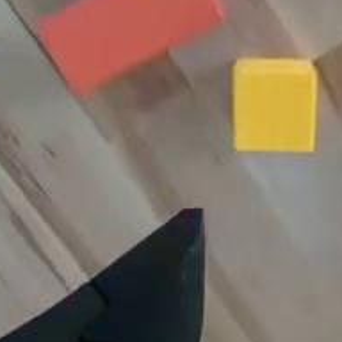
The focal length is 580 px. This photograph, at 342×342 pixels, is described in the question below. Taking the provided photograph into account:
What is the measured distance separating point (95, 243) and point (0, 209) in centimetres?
4.4

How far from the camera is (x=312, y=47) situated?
223 mm

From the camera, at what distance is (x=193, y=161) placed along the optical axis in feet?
0.806

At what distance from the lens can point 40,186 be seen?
26.0 centimetres

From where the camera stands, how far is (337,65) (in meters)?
0.223

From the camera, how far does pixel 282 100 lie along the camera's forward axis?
0.664 feet

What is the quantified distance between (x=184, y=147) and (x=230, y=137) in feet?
0.065

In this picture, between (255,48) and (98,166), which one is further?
(98,166)

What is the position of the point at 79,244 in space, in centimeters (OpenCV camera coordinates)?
(-3.9, 3.2, 26.6)

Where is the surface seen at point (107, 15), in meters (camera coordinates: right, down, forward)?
(-0.021, -0.054, 0.201)

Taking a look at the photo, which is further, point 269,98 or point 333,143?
point 333,143

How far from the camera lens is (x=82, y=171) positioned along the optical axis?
0.254 metres

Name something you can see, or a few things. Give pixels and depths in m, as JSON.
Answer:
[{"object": "yellow cube", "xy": [275, 102], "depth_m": 0.203}]

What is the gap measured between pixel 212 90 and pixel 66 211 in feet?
0.276

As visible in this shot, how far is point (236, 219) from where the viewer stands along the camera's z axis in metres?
0.252

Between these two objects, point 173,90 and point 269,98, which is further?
point 173,90

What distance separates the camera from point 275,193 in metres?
0.245

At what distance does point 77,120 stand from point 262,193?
84 millimetres
